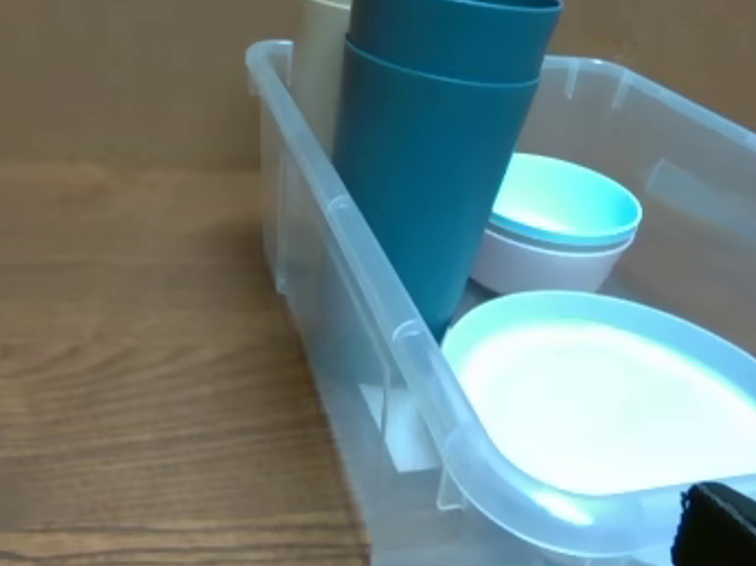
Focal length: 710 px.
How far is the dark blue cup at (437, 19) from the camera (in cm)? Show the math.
True size ≈ 8.1 cm
Edges: (352, 5), (549, 38)
Size in pixels = √((549 - 352)² + (38 - 5)²) = 200 px
Depth = focal length · true size / size in pixels = 710 · 8.1 / 200 = 28.8 cm
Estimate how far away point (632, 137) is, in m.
0.505
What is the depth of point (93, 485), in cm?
30.2
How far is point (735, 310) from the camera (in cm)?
41.9
